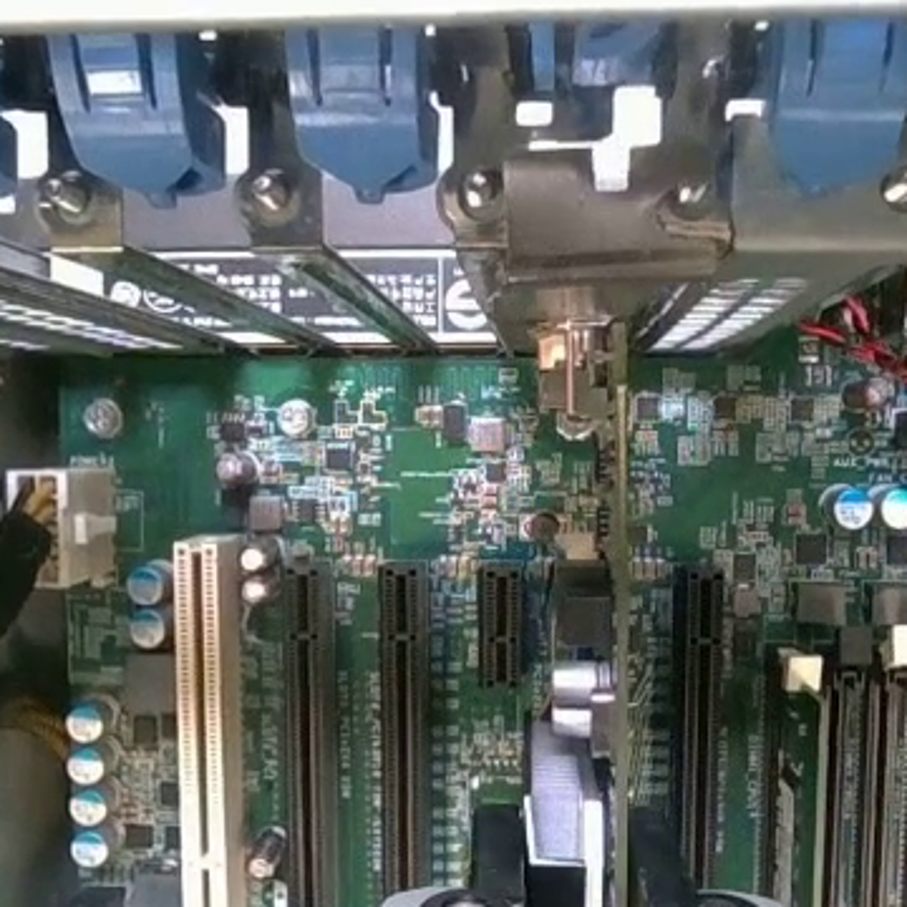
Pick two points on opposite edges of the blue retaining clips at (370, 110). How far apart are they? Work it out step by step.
Physical span ≈ 1.1 cm
Endpoints: (296, 121), (426, 102)
Span in pixels = √((426 - 296)² + (121 - 102)²) = 131 px
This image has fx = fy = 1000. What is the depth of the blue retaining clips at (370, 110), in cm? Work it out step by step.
Distance from the camera = focal length × physical span / span in pixels = 1000 × 1.1 / 131 = 8.4 cm
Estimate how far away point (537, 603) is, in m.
0.21
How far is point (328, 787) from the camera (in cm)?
21.4
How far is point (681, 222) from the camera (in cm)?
9.6
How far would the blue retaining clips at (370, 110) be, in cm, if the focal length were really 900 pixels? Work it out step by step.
Distance from the camera = focal length × physical span / span in pixels = 900 × 1.1 / 131 = 7.6 cm
